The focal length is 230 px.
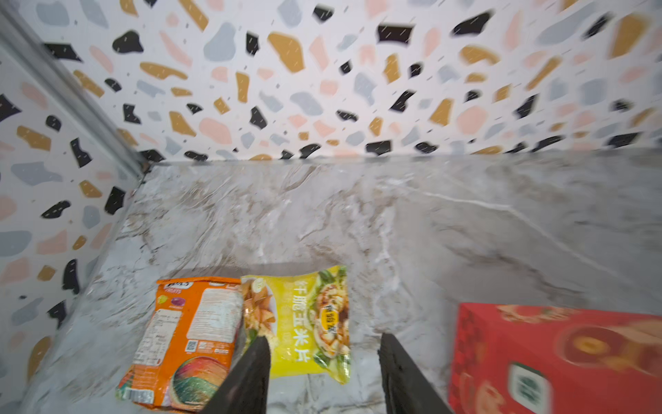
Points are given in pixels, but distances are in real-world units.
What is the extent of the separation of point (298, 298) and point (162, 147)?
437 mm

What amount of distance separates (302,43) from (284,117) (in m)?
0.122

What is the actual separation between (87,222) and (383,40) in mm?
584

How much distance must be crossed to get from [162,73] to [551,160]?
72.8cm

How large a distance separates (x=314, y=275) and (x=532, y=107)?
1.608 ft

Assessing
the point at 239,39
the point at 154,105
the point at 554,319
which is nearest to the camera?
the point at 554,319

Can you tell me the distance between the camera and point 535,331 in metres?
0.195

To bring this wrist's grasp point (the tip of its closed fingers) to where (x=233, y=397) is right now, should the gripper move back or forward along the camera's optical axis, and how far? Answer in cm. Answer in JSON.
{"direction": "back", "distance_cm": 3.0}

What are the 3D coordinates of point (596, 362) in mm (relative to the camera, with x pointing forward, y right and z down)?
(154, 180, 89)

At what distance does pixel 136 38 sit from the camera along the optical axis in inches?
13.23

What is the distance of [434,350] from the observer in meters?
0.301

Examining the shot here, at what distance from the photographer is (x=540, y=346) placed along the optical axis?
6.97 inches

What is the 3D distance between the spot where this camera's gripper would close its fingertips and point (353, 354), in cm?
24.1

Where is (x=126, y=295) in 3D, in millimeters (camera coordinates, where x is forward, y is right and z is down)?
(351, -303, 109)

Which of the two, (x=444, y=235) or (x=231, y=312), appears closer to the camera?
(x=231, y=312)

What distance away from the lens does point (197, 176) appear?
475 millimetres

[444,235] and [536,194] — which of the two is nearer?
[444,235]

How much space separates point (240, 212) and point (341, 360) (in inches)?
11.24

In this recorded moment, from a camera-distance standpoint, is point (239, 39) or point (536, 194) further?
point (536, 194)

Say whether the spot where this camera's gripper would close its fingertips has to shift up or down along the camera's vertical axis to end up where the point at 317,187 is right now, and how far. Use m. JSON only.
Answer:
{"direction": "up", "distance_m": 0.106}

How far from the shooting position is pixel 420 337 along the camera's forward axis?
1.014 ft

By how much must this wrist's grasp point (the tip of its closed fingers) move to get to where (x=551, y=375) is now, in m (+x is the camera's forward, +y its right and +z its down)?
(0.062, 0.153, 0.048)

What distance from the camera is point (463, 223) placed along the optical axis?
0.395 m

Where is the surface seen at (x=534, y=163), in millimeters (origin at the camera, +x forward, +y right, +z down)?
(461, 414, -103)

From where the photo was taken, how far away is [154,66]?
36.6cm

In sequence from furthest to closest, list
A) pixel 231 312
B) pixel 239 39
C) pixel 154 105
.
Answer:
pixel 154 105 → pixel 239 39 → pixel 231 312

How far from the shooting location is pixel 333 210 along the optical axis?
41.9cm
